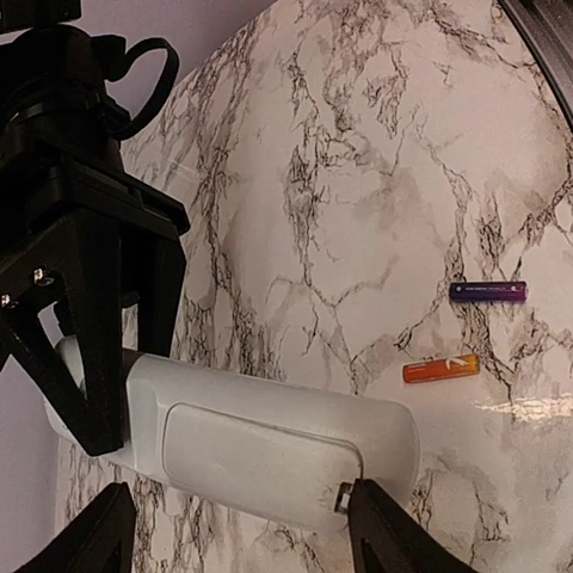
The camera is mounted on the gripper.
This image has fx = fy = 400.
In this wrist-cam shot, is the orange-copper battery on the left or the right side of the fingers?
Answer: right
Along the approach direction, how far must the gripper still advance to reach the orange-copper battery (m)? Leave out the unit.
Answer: 0.09
